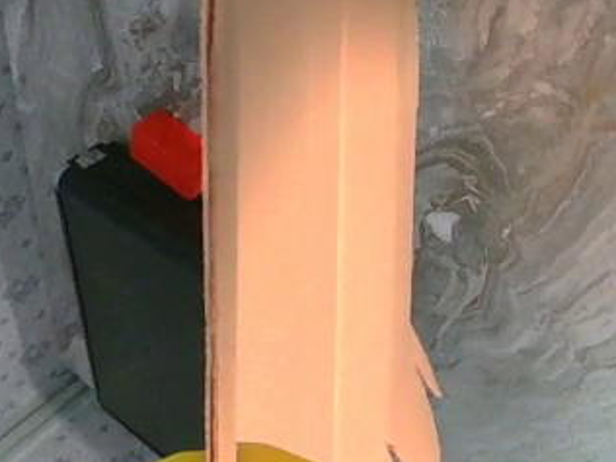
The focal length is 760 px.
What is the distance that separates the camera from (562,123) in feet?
1.17

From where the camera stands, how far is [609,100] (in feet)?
1.11

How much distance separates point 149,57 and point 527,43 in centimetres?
26.9

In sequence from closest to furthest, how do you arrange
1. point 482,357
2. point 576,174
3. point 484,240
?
point 576,174 < point 484,240 < point 482,357

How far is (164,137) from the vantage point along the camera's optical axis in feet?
1.70

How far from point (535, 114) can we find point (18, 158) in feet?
1.72

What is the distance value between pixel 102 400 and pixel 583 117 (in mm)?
536

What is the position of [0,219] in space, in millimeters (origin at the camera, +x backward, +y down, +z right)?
(-736, -11, -309)

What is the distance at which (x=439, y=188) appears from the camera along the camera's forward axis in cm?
41.9

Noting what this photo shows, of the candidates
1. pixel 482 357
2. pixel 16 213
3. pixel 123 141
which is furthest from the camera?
pixel 16 213

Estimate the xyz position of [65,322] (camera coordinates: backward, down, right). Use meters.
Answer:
(-0.868, 0.107, -0.284)

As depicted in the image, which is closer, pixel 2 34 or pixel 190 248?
pixel 190 248

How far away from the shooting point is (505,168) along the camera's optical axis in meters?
0.39

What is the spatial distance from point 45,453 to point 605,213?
0.76 meters

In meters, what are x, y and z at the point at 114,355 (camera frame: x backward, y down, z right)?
(-0.648, 0.108, -0.168)

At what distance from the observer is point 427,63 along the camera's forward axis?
0.38 m

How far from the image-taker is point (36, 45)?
0.60 m

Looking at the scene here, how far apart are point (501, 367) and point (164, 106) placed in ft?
0.92

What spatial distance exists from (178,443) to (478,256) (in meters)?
0.35

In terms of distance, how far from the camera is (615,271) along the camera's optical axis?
1.252 ft

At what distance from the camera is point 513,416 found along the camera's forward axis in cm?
47.9

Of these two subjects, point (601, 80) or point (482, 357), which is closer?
point (601, 80)

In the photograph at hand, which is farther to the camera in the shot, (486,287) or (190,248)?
(190,248)
